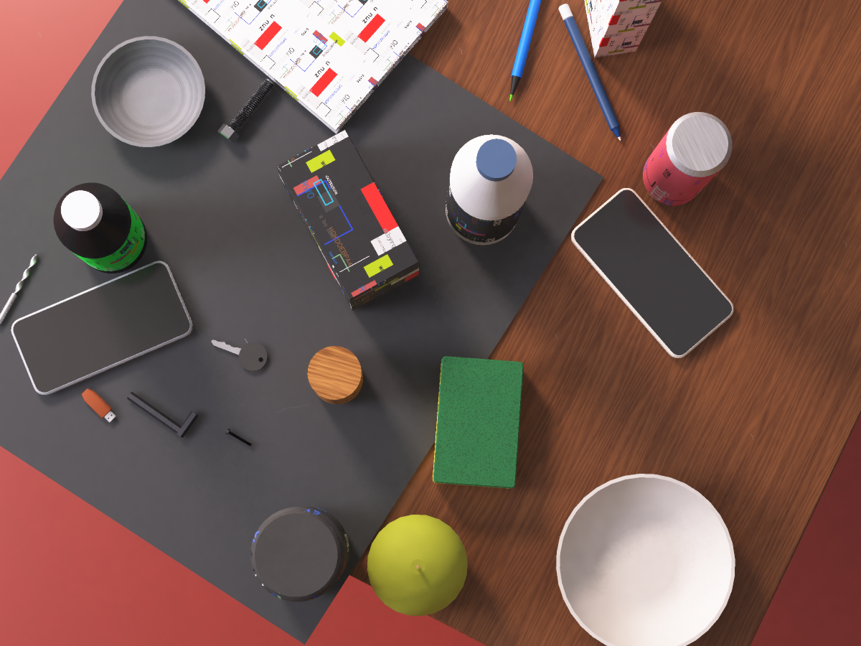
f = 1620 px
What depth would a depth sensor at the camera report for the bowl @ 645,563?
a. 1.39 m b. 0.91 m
a
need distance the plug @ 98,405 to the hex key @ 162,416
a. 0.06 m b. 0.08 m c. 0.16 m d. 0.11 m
a
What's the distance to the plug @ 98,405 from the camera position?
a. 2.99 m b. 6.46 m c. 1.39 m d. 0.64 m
c
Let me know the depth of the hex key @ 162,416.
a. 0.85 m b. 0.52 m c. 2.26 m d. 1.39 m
d
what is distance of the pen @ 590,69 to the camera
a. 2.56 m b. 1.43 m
b
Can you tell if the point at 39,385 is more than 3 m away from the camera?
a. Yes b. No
b
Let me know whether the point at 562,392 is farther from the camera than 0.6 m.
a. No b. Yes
b
